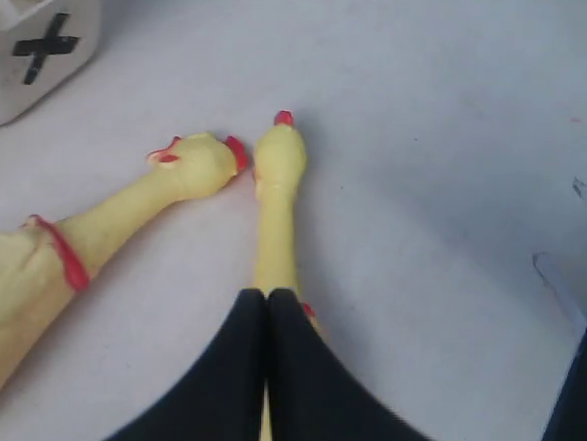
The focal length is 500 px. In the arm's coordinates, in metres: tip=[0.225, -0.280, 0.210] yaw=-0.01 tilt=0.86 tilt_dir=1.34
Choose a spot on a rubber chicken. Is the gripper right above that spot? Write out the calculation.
Rubber chicken: pixel (14, 282)
Going straight down, the gripper lands at: (179, 399)
Gap right in the image ≈ -0.092 m
Gap up in the image ≈ 0.048 m
Image right, in the arm's axes = (cos(yaw), sin(yaw)) = (cos(-0.01), sin(-0.01)) = (1.000, -0.010)
Image up, in the arm's axes = (-sin(yaw), cos(yaw)) = (0.010, 1.000)
Move = gap right × image right + gap up × image up = -0.092 × (1.000, -0.010) + 0.048 × (0.010, 1.000) = (-0.092, 0.049) m
Target = tip + move = (0.225, -0.280) + (-0.092, 0.049) = (0.133, -0.231) m
Length of the move = √((-0.092)² + 0.049²) = 0.104 m
Lined up (within 0.02 m)? 0.104 ≥ 0.02, so no
